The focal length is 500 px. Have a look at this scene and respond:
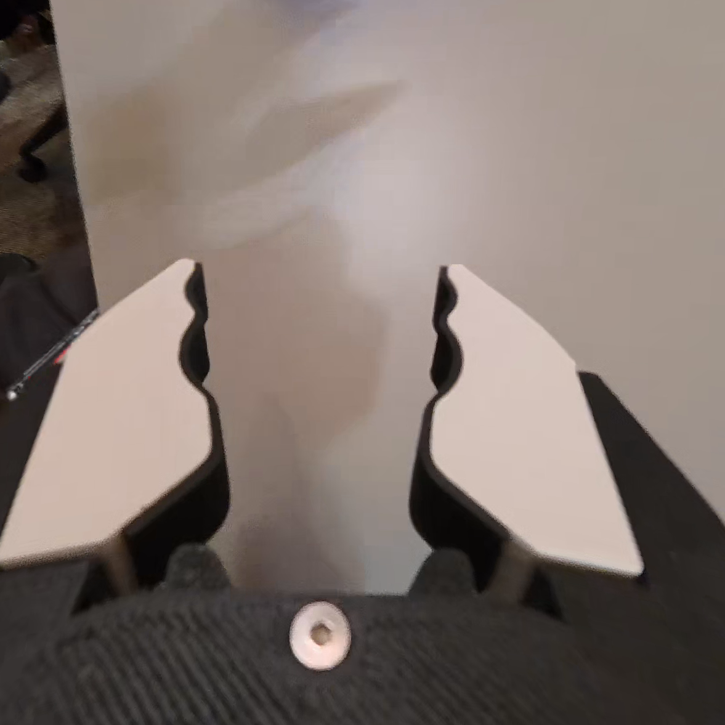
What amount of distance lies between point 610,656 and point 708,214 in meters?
0.209

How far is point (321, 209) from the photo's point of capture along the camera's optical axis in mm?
230

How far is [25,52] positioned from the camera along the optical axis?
149.1 centimetres

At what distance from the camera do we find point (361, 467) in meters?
0.187

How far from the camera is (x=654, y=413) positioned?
18.3cm

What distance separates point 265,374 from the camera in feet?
0.667

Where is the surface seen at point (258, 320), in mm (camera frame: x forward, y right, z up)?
(212, -47, 20)

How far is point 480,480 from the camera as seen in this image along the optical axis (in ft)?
0.249

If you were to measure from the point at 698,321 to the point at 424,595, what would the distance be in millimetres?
178

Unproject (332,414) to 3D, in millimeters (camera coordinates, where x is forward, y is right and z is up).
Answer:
(195, -13, -17)

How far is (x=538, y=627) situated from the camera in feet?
0.190

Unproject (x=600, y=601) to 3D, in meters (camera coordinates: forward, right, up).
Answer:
(0.065, 0.027, -0.027)

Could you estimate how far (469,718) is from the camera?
0.169 feet

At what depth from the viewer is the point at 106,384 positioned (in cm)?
8.4

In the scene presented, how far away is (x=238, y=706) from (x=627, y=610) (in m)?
0.044
